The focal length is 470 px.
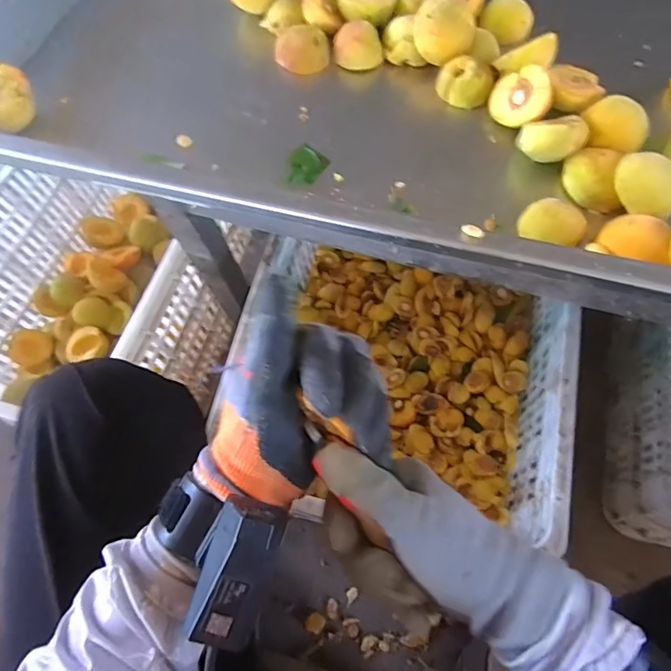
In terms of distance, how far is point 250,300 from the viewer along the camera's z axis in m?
0.554

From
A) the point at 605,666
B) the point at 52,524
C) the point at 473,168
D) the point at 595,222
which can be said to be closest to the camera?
the point at 605,666

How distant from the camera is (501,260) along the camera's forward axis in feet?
1.193

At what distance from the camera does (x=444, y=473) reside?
23.94 inches

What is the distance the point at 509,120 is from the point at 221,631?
481 mm

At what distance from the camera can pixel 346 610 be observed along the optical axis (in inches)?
25.25

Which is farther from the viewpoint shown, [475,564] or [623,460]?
[623,460]

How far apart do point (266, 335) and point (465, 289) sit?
0.480 m

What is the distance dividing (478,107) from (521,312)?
0.294 m

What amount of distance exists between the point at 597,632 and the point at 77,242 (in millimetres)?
920

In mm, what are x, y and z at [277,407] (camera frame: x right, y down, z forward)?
(-31, 39, 256)

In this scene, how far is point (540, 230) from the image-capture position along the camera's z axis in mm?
401

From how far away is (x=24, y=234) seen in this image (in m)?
0.756

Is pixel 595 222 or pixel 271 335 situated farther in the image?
pixel 595 222

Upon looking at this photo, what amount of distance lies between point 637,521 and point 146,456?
62.7 centimetres

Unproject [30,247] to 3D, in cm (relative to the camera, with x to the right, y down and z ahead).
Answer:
(-48.9, -14.1, 76.9)

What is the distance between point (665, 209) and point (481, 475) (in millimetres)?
353

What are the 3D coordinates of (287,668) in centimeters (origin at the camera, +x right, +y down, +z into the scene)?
(-6.1, 43.5, 60.8)

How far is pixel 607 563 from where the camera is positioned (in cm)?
63.2

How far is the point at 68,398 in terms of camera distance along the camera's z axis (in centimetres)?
38.0

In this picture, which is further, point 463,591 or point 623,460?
point 623,460

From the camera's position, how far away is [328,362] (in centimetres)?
25.2

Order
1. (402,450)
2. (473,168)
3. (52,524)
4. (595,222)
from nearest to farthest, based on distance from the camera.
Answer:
(52,524), (595,222), (473,168), (402,450)
